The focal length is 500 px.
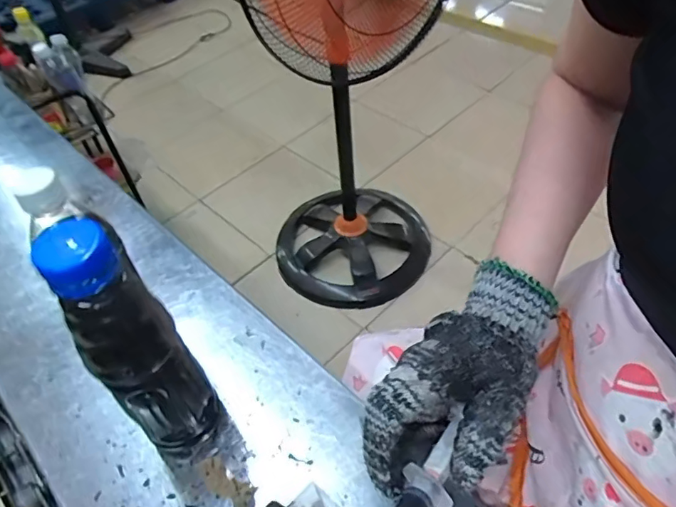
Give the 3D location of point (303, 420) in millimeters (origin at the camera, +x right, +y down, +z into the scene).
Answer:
(-30, 143, 426)

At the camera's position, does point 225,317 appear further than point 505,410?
Yes

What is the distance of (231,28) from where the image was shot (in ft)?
7.940

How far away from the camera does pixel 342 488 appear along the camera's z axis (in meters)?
0.385

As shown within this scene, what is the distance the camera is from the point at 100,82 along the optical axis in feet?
7.225

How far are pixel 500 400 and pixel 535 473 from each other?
0.122 meters

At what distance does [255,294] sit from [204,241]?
405 mm

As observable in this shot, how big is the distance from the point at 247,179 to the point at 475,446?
159.6 centimetres

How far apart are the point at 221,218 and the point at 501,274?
151.6cm

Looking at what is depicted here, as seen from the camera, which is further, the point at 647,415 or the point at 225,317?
the point at 225,317

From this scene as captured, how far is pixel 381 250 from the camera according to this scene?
143.1cm

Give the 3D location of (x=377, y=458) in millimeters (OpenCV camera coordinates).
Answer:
(23, 118, 285)

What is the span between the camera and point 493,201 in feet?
5.134

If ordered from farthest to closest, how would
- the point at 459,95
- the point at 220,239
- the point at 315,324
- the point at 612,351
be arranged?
the point at 459,95, the point at 220,239, the point at 315,324, the point at 612,351

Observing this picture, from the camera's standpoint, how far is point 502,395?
294mm

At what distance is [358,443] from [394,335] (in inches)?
4.84

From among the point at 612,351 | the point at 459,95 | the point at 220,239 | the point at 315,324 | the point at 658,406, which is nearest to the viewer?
the point at 658,406

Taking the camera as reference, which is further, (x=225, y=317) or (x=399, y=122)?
(x=399, y=122)

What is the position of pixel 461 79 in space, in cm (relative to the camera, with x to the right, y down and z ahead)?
(50.4, -70.8, 202.1)

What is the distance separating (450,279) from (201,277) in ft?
3.261

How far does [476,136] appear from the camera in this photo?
1.886 meters

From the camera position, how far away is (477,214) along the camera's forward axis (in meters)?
1.566

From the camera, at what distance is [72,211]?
1.909ft
